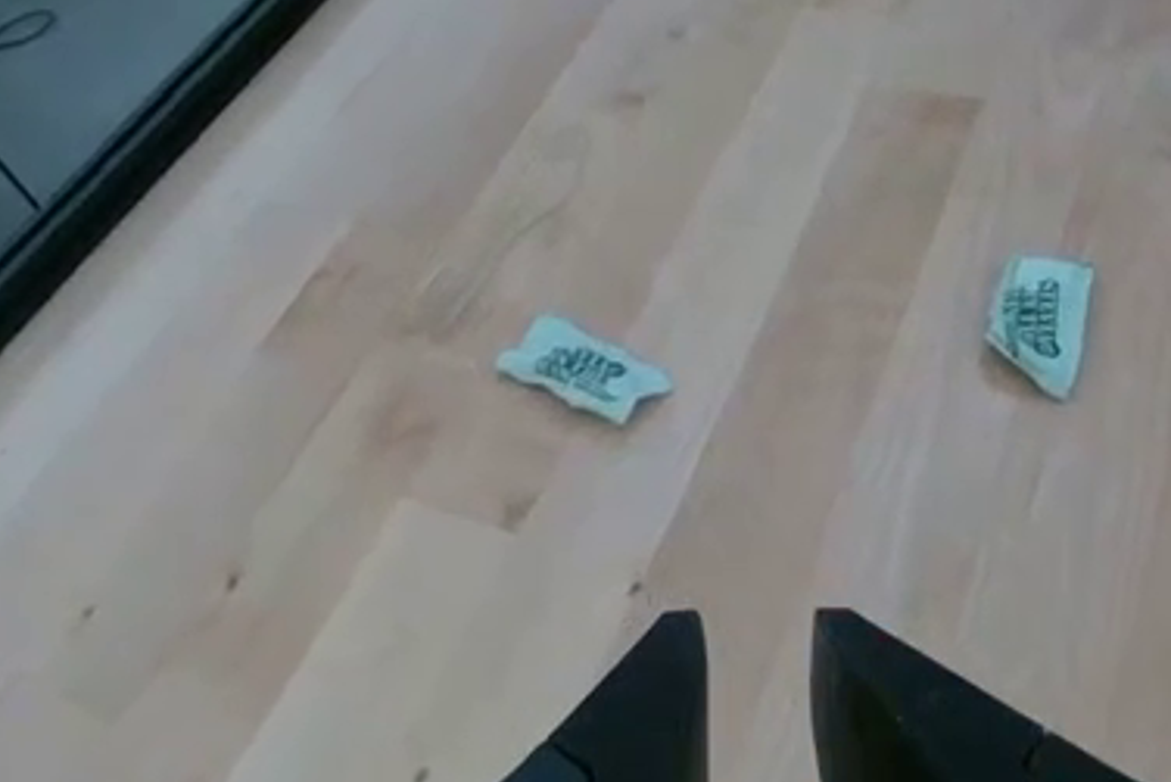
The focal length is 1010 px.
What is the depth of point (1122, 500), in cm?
30.7
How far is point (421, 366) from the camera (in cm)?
37.9
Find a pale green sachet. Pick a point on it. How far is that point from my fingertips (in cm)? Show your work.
Where the fingertips would meet: at (749, 641), depth: about 11.0 cm
Pale green sachet: at (1038, 313), depth: about 34.7 cm
Forward = object depth - fingertip depth = 34.7 - 11.0 = 23.7 cm
Right of the fingertips: about 12.2 cm
Down from the fingertips: about -7.1 cm
Total distance = sqrt(forward^2 + right^2 + down^2) = sqrt(23.7^2 + 12.2^2 + (-7.1)^2) = 27.6 cm
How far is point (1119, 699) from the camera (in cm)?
27.4
